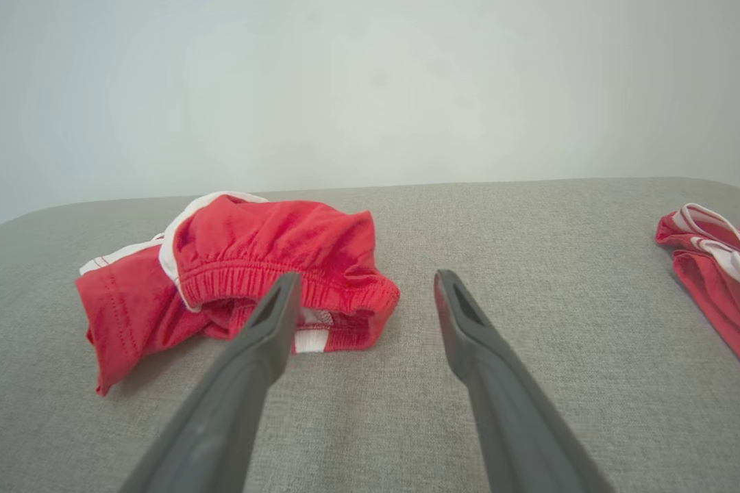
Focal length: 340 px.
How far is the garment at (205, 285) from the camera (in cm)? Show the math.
Physical span ≈ 15.9 cm
Opposite edges: (84, 307), (372, 256)
Apparent span = √((372 - 84)² + (307 - 256)²) = 292 px
Distance = focal length × physical span / apparent span = 340 × 15.9 / 292 = 18.5 cm
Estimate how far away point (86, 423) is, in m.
0.18
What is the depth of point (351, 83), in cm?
50.4
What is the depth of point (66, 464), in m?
0.17
